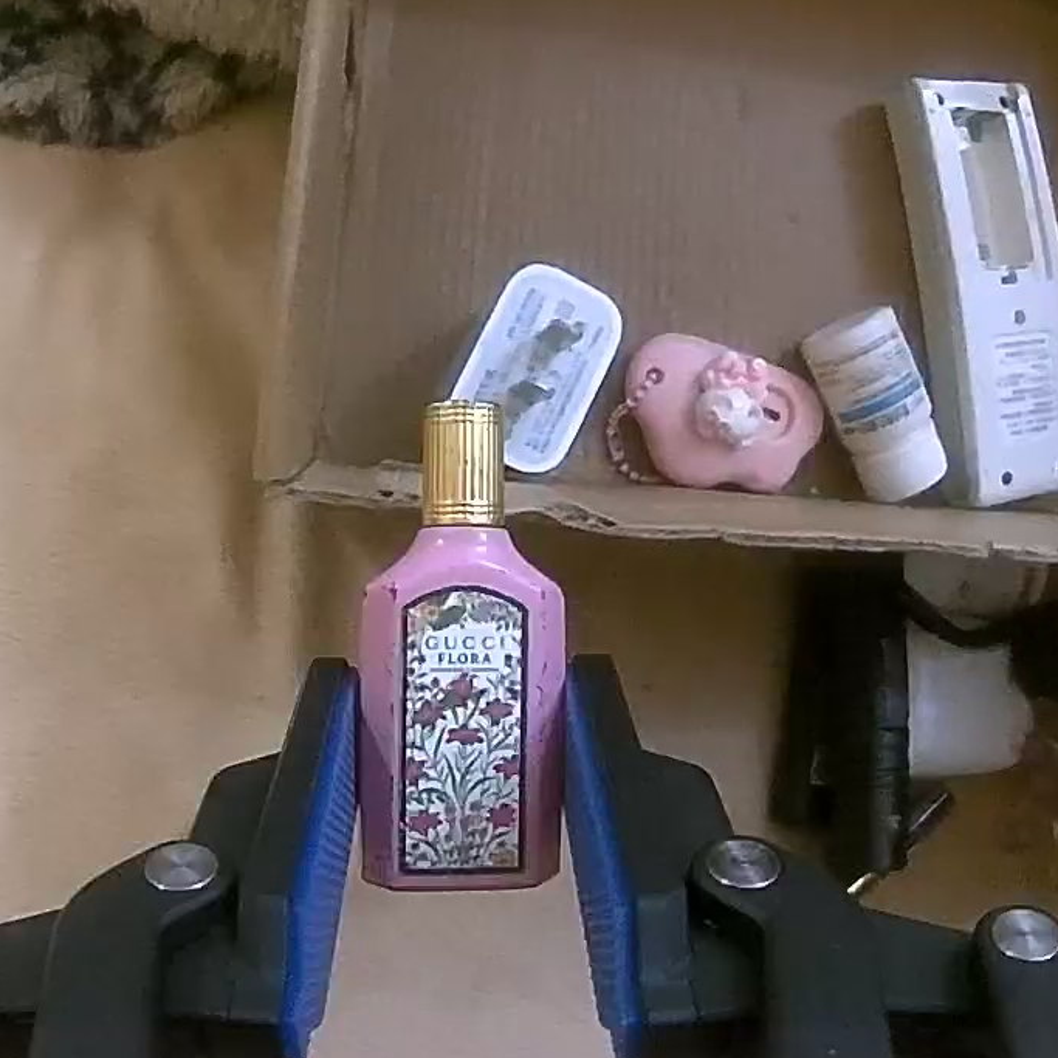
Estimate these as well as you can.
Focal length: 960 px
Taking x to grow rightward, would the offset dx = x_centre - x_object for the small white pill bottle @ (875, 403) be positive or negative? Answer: negative
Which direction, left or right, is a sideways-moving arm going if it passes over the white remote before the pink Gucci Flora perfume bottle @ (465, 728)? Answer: left
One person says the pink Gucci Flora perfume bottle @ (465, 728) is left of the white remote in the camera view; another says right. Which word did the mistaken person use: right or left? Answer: right
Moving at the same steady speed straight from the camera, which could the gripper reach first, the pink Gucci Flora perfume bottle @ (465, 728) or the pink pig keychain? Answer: the pink Gucci Flora perfume bottle
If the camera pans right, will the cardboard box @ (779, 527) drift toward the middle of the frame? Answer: yes
